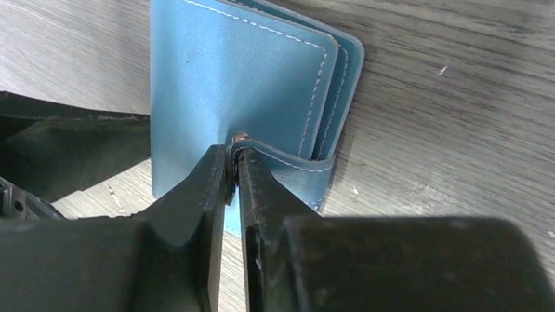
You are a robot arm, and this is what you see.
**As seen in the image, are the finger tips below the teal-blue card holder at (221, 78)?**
Yes.

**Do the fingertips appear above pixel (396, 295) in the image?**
Yes.

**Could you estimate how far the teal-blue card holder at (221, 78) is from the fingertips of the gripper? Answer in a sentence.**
The fingertips are 1.2 in from the teal-blue card holder.

